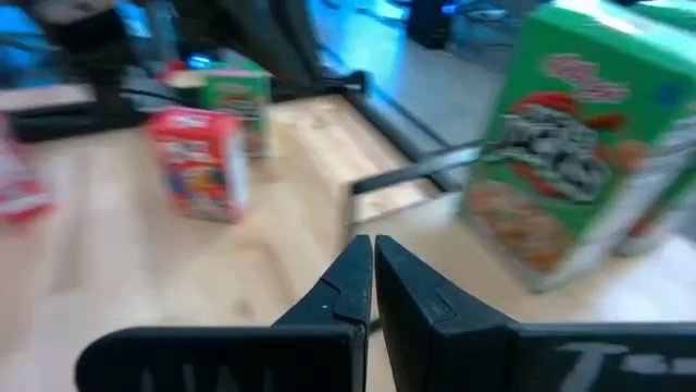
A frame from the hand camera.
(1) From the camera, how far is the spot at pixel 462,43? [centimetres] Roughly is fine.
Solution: approx. 351 cm
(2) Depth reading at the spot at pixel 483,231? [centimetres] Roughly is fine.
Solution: approx. 21 cm
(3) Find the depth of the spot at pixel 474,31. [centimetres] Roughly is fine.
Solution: approx. 347 cm
